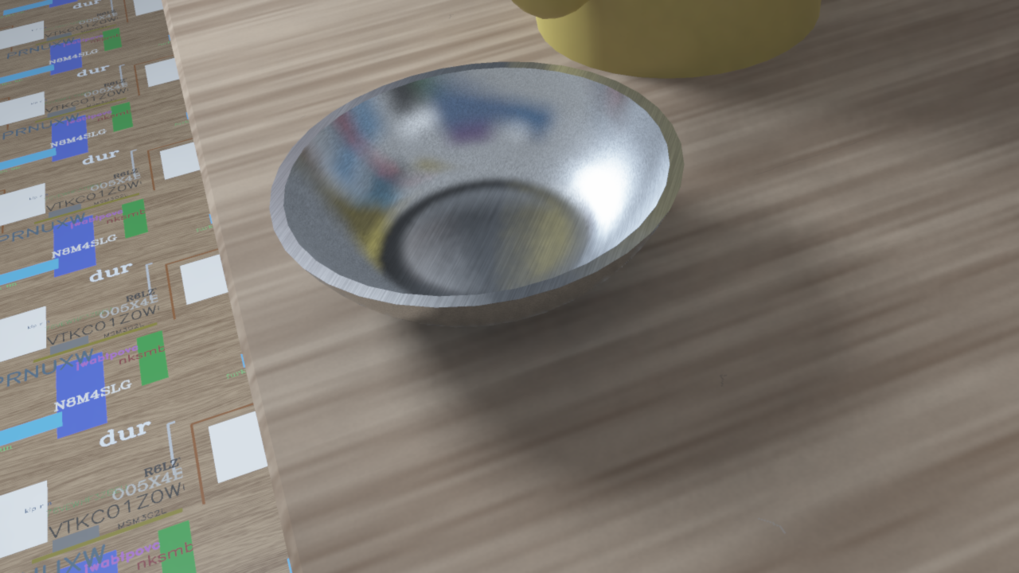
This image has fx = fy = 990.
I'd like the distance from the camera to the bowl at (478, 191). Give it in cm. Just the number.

23.9

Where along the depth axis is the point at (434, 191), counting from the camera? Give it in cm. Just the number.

24.1

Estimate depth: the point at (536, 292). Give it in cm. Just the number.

18.0

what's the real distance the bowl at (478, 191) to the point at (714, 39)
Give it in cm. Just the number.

8.3

